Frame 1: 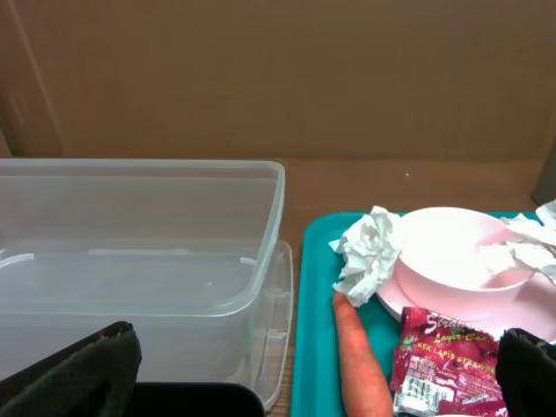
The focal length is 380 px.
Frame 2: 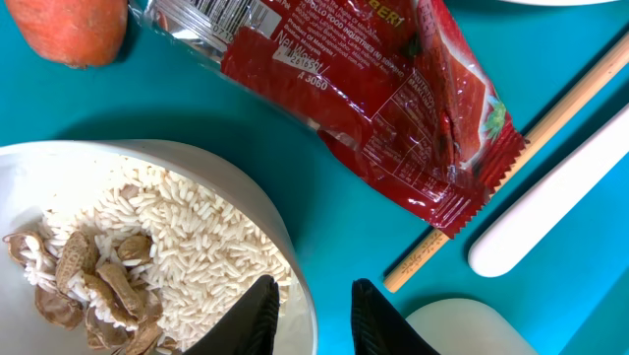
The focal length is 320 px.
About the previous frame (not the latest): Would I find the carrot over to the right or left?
Right

